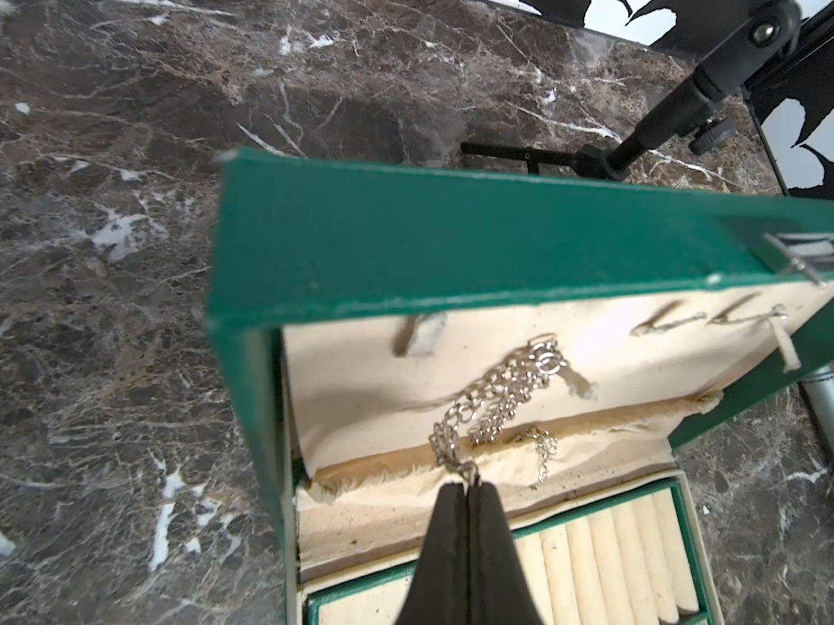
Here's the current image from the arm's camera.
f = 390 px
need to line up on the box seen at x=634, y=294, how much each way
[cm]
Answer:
2.7 cm right, 5.8 cm up
